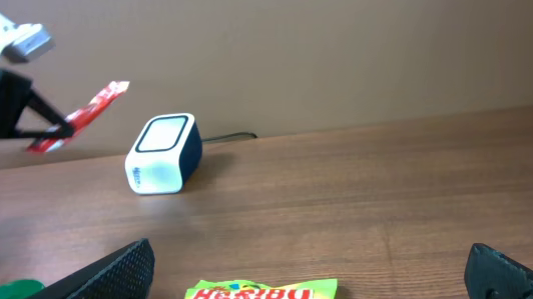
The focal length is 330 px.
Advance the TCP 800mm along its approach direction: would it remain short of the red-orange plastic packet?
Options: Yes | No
No

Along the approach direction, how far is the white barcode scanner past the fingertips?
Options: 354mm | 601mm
354mm

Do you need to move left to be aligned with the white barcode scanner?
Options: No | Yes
Yes

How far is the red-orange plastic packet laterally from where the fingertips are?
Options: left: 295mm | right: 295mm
left: 295mm

